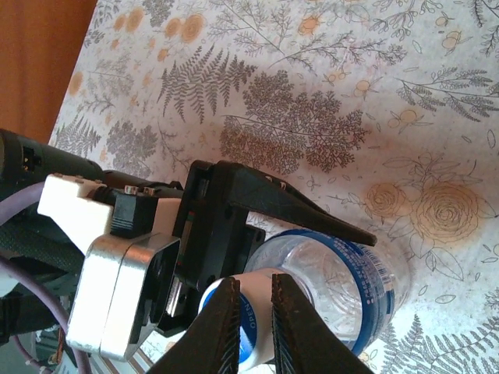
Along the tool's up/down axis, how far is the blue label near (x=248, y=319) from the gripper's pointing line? 0.005 m down
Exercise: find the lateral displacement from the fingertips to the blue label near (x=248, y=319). 0.003 m left
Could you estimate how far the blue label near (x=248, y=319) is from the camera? 0.093 m
